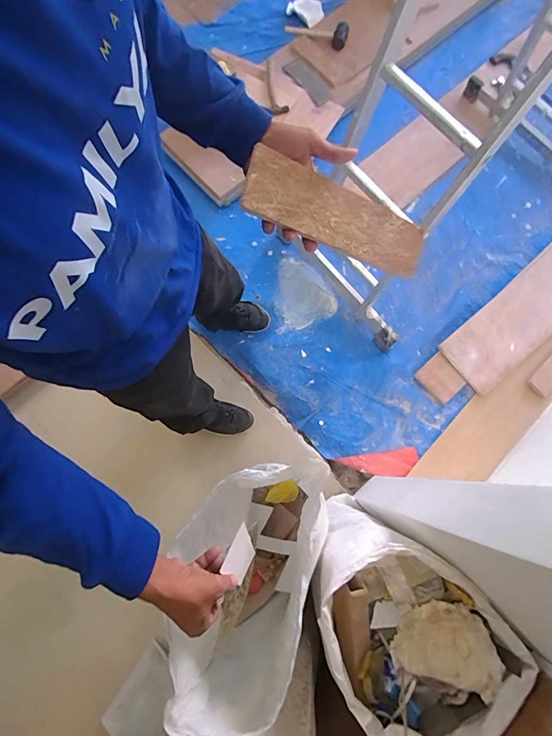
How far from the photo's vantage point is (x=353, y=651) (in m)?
0.698

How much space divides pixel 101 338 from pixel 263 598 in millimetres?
898

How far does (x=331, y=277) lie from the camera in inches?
60.20

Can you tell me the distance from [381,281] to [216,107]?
929 mm

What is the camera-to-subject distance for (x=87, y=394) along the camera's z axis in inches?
53.42

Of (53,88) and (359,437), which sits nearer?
(53,88)

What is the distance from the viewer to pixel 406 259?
599 millimetres

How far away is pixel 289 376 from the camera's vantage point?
4.809ft

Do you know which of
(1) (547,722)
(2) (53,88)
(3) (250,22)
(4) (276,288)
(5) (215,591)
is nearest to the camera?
(2) (53,88)

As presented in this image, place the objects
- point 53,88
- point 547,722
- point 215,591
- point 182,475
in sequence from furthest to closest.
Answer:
1. point 182,475
2. point 547,722
3. point 215,591
4. point 53,88

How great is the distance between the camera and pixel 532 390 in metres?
1.400

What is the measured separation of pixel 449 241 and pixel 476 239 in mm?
140

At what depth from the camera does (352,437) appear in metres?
1.406

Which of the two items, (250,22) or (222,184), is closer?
(222,184)

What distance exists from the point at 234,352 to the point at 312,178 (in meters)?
1.046

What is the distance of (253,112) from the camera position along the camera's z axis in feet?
1.622

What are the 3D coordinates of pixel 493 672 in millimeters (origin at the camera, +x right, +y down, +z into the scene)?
(372, 520, 665)

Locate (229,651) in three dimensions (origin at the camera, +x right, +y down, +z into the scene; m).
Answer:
(-0.098, 0.592, 0.812)

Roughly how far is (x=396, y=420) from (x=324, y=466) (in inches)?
34.32

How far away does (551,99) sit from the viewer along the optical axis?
159.6 cm

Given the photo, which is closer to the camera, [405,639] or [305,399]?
[405,639]

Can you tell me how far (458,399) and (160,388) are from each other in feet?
3.747

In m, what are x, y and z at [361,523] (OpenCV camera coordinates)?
(0.204, 0.372, 0.929)
